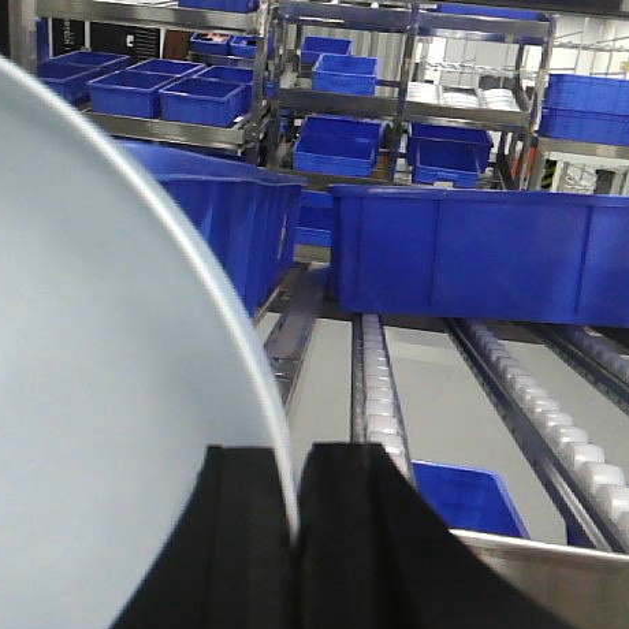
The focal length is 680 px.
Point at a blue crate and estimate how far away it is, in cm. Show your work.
Location: (523, 256)
Opposite edges: (511, 318), (517, 191)
Span in the image = sqrt((517 - 511)^2 + (318 - 191)^2) = 127 px
Physical span ≈ 16.4 cm
Depth = focal length * physical span / span in the image = 680 * 16.4 / 127 = 87.8 cm
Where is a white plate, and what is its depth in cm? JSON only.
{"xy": [58, 349], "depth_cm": 14.9}
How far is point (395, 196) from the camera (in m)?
0.857
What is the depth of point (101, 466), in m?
0.148
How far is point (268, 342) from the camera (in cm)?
62.2
